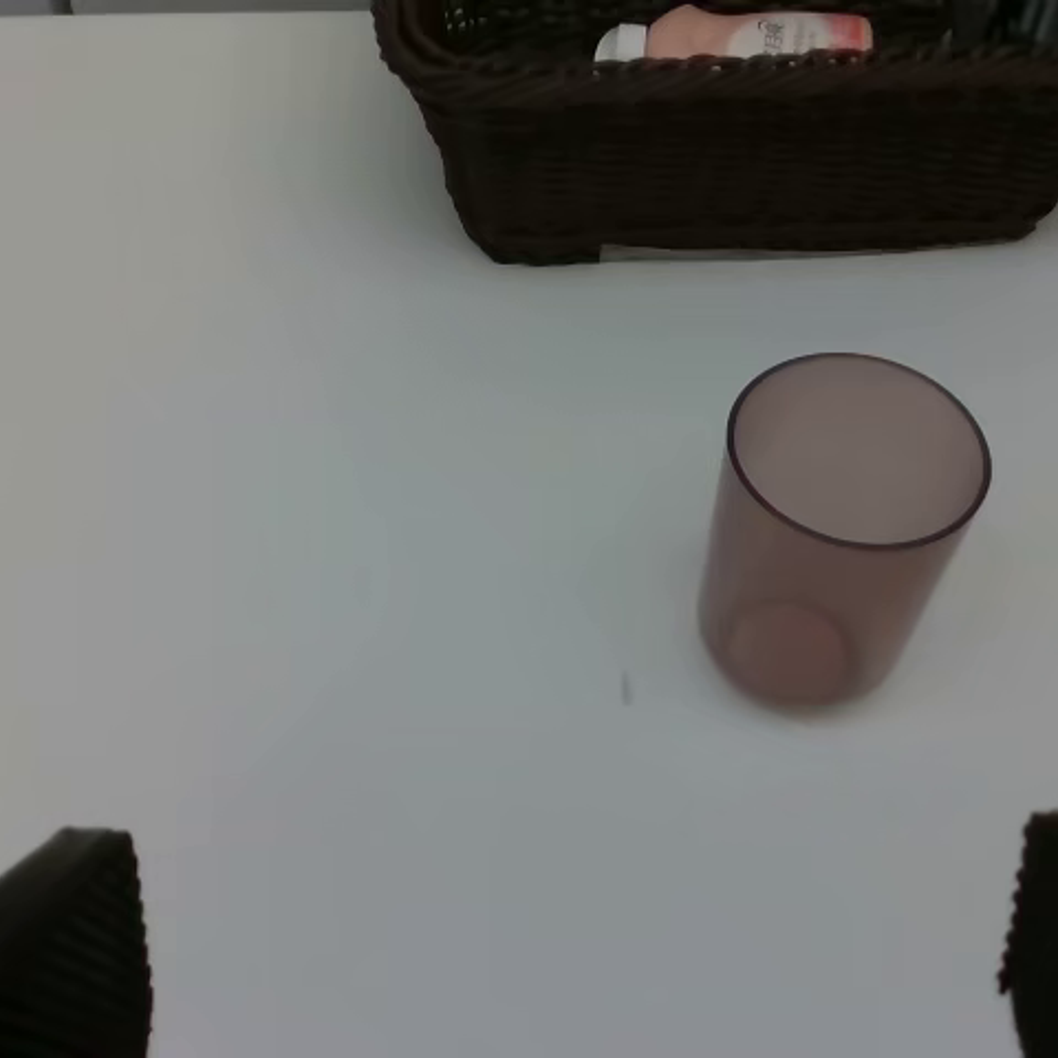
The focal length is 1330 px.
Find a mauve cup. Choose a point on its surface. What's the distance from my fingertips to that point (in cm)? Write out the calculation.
Where the fingertips would meet: pixel (576, 863), depth ≈ 12.4 cm
Mauve cup: pixel (854, 474), depth ≈ 39.3 cm
Forward = object depth - fingertip depth = 39.3 - 12.4 = 26.9 cm
Right of the fingertips ≈ 8.9 cm
Down from the fingertips ≈ -4.9 cm
Distance = sqrt(forward^2 + right^2 + down^2) = sqrt(26.9^2 + 8.9^2 + (-4.9)^2) = 28.8 cm
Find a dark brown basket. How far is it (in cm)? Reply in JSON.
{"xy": [913, 144], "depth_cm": 49.0}
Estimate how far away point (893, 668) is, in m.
0.42
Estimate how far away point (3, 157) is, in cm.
55.4
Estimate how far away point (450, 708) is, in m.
0.41
